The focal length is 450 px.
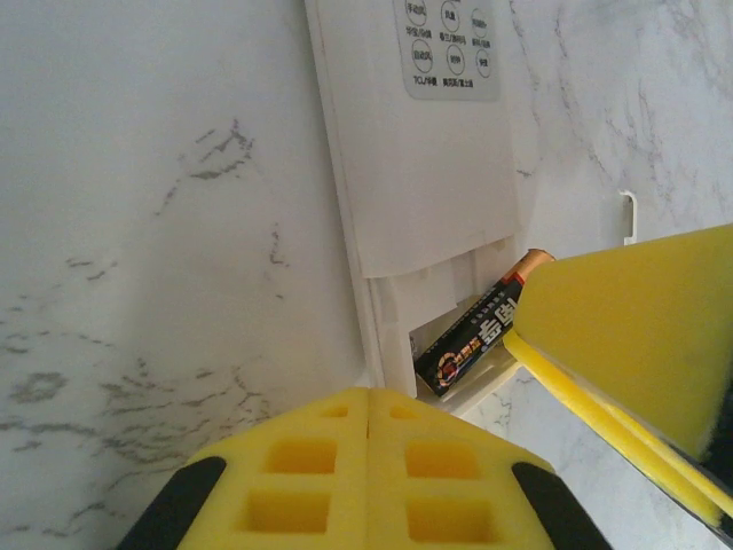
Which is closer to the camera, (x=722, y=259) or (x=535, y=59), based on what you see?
(x=722, y=259)

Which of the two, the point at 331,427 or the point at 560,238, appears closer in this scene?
the point at 331,427

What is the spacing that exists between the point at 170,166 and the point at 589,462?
20.8 centimetres

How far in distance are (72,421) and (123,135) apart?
4.2cm

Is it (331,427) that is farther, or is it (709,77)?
(709,77)

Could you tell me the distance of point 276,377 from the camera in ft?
0.28

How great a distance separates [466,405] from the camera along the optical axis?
4.28 inches

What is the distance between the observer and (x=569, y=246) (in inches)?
7.00

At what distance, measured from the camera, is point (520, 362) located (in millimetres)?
112

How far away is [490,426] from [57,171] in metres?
0.13

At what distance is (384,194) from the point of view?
0.09m

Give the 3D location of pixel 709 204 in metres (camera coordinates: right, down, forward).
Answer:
(0.292, -0.058, 0.376)

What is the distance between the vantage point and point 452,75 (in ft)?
0.31

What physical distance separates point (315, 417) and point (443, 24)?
0.08 metres

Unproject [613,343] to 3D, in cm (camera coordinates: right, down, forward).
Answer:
(4.0, 1.1, 7.2)

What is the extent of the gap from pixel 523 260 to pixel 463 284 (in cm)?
1.9

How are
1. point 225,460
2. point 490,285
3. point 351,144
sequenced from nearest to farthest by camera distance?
point 225,460 → point 351,144 → point 490,285

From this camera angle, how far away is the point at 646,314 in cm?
7.0

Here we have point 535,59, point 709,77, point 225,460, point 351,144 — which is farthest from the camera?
point 709,77

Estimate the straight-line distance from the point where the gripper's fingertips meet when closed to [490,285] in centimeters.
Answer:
4.7

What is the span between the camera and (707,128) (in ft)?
1.19

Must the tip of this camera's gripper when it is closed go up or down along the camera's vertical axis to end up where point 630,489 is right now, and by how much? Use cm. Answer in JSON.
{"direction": "down", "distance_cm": 8.8}

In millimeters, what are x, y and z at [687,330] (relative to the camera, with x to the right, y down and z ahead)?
(47, 8, 65)

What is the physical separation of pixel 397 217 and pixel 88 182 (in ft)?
0.17

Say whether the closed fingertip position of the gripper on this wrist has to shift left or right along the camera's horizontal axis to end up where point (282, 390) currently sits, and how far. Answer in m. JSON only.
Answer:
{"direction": "left", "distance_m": 0.017}

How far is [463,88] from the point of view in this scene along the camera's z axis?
0.10 meters

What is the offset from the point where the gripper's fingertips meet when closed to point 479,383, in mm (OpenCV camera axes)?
(28, -2, 18)
